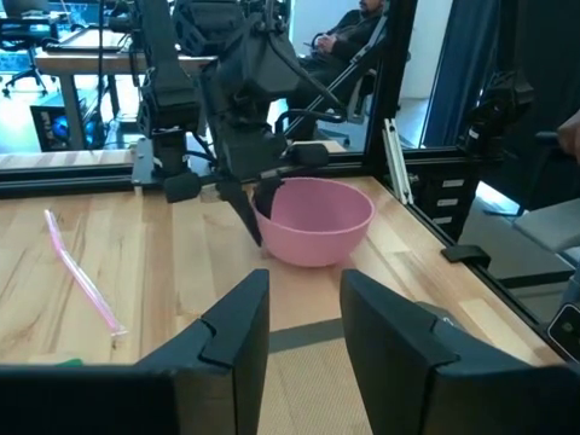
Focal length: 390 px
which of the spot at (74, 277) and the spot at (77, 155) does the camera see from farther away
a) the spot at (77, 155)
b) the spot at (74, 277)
a

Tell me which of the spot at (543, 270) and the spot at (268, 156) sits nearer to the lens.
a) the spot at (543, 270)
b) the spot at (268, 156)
b

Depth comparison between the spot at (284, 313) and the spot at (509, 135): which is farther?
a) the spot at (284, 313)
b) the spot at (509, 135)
b

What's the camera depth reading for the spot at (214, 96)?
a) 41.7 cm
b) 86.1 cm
a

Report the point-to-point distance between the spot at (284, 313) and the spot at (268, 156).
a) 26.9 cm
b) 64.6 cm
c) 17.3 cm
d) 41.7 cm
c

